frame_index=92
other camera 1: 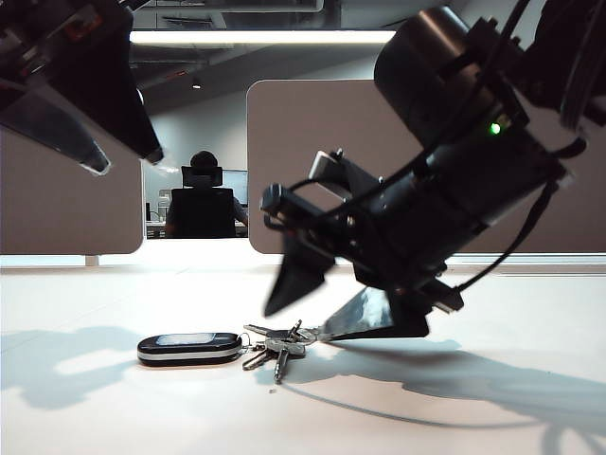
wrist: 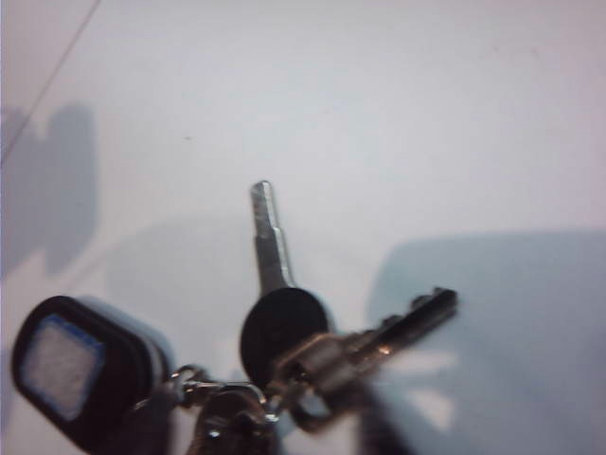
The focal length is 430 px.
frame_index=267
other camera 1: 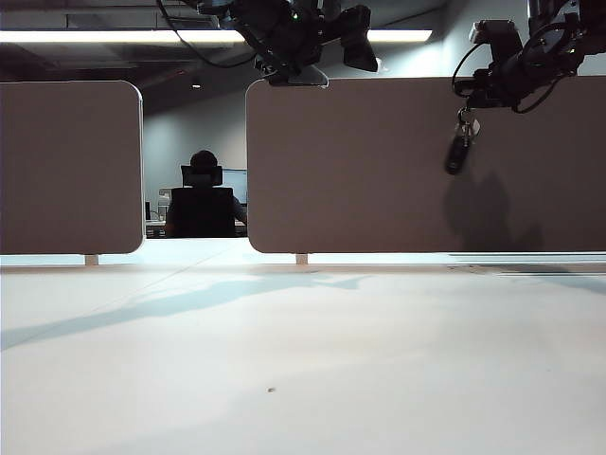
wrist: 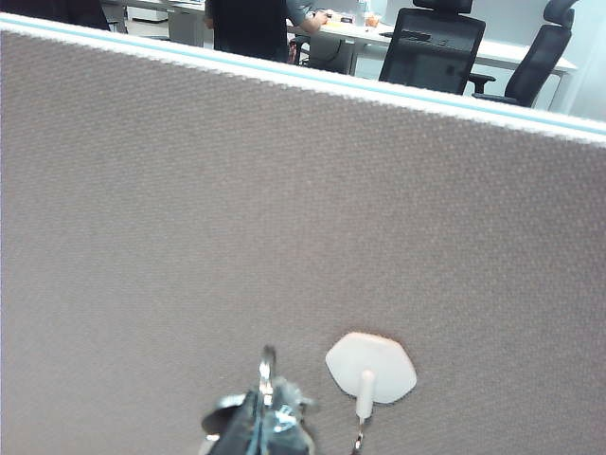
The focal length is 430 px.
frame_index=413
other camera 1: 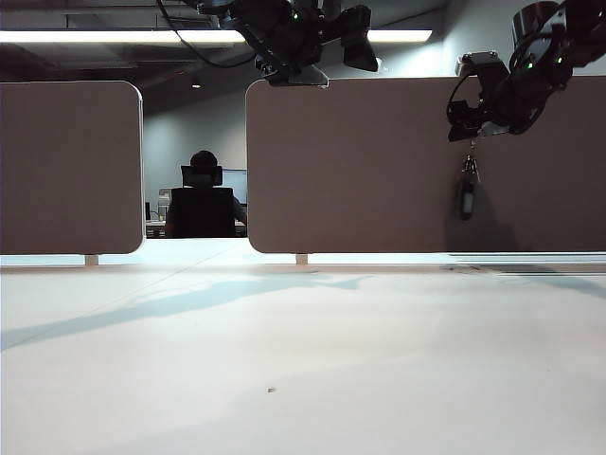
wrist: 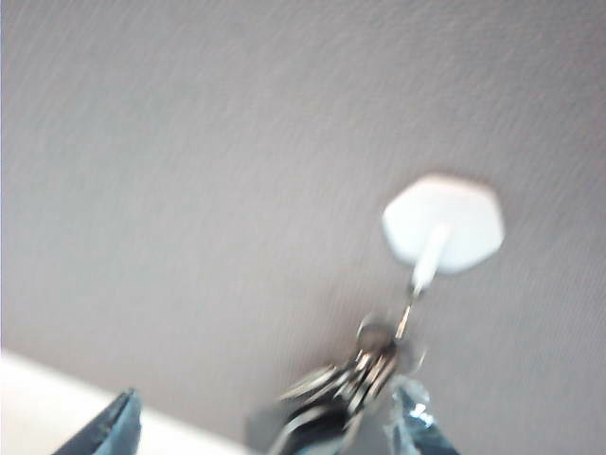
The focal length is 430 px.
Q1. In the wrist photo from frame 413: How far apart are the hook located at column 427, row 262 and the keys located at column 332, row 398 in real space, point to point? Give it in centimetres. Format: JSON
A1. {"estimate_cm": 7.9}

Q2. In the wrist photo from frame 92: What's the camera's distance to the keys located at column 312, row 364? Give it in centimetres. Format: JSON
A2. {"estimate_cm": 10.6}

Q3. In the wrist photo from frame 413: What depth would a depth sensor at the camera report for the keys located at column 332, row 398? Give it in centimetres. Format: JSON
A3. {"estimate_cm": 17.3}

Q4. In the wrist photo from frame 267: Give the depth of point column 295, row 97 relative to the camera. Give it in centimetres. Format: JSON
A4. {"estimate_cm": 11.6}

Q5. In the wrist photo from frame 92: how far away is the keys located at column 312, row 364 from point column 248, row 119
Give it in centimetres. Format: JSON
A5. {"estimate_cm": 9.1}

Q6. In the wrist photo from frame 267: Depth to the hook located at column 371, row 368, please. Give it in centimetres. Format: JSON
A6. {"estimate_cm": 15.1}

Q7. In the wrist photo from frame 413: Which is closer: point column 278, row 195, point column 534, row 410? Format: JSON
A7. {"estimate": "point column 278, row 195"}

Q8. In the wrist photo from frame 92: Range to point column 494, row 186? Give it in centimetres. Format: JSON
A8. {"estimate_cm": 11.0}

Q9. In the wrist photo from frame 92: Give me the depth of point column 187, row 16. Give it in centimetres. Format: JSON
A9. {"estimate_cm": 19.1}

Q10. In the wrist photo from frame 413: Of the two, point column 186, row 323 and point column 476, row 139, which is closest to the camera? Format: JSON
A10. {"estimate": "point column 476, row 139"}

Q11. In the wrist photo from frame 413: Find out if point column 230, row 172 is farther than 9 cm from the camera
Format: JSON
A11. {"estimate": true}

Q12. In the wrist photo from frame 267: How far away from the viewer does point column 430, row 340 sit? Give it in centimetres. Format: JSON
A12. {"estimate_cm": 14.1}

